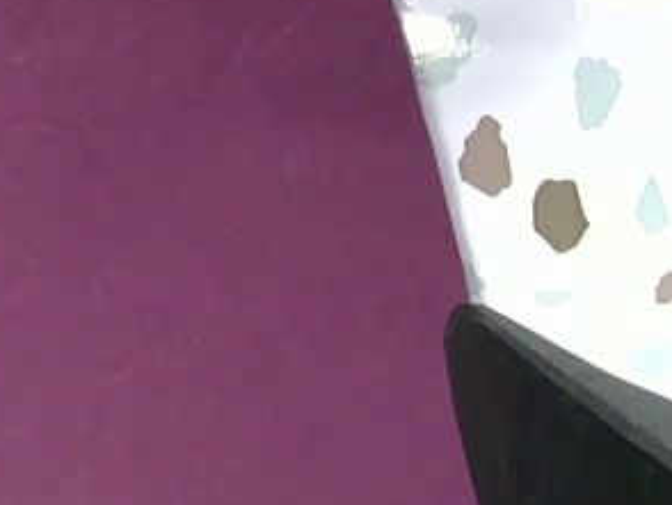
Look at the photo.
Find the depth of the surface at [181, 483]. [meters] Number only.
0.295
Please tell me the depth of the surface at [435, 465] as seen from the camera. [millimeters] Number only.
275
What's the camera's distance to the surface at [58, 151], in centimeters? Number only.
23.1
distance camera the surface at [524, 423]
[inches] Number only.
4.7
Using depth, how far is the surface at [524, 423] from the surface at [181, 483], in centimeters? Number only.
19.8
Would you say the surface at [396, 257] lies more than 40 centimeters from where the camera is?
nope
